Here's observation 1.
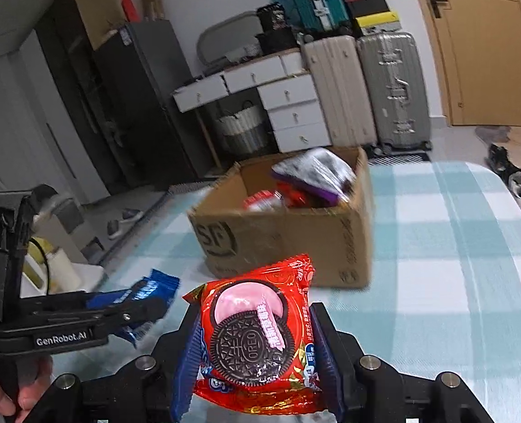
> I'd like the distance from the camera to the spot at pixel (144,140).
2.47 m
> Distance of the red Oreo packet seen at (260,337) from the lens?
0.09 m
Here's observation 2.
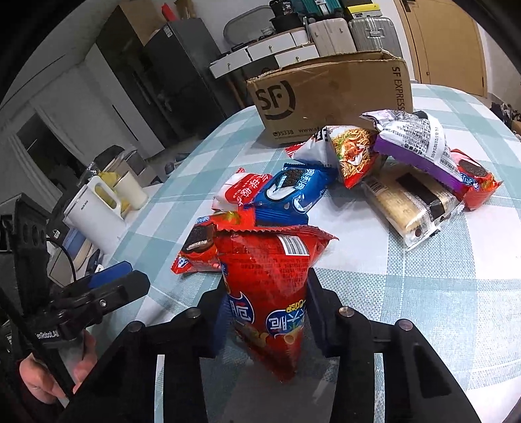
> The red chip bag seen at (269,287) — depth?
0.09 m
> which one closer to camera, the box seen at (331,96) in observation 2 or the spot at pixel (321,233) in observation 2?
the spot at pixel (321,233) in observation 2
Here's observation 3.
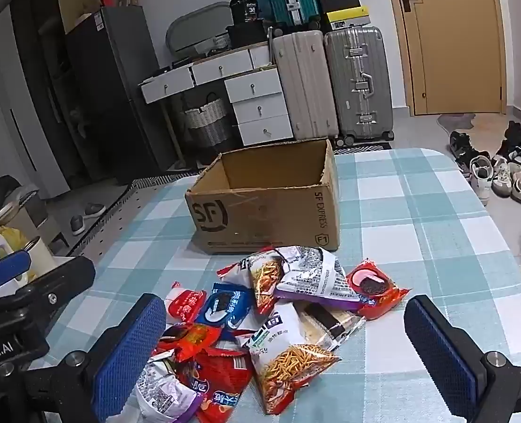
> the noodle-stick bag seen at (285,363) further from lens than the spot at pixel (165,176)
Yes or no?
no
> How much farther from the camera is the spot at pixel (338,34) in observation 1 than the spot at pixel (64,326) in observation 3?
1.11 m
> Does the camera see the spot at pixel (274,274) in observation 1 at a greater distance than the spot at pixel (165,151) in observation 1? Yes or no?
no
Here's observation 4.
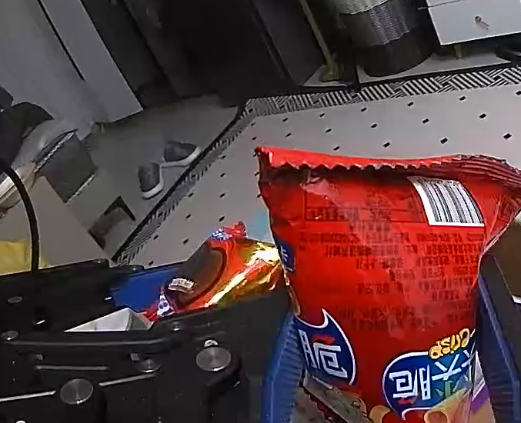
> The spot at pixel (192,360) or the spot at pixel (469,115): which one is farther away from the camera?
the spot at pixel (469,115)
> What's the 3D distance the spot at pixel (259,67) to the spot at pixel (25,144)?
1.28 m
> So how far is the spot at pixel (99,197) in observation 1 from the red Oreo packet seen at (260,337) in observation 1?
3.82 m
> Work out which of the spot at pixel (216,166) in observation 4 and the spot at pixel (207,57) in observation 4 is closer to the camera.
the spot at pixel (216,166) in observation 4
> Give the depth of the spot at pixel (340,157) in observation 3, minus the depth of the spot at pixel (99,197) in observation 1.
-2.59 m
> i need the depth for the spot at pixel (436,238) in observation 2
0.11 m
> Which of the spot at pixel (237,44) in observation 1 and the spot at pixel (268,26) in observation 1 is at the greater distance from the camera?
the spot at pixel (237,44) in observation 1
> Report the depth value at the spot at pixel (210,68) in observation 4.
2.66 m
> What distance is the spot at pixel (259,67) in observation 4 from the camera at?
2.41 m
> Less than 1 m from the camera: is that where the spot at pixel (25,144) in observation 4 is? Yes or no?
no
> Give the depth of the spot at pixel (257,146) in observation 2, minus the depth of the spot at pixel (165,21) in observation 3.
-1.85 m
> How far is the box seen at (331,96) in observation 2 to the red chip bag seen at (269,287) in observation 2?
0.23 m
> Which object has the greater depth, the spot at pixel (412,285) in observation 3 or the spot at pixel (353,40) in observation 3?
the spot at pixel (353,40) in observation 3
